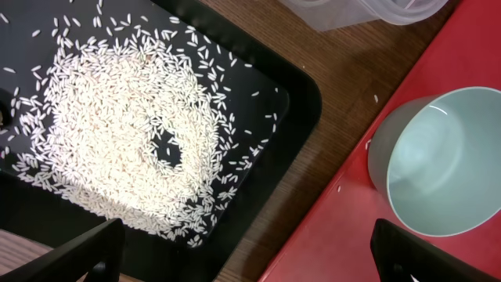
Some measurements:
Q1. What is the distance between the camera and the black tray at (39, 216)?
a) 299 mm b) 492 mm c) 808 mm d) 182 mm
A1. d

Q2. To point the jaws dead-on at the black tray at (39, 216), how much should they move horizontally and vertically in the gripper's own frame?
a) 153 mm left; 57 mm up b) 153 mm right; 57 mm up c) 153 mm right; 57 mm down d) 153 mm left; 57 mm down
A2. d

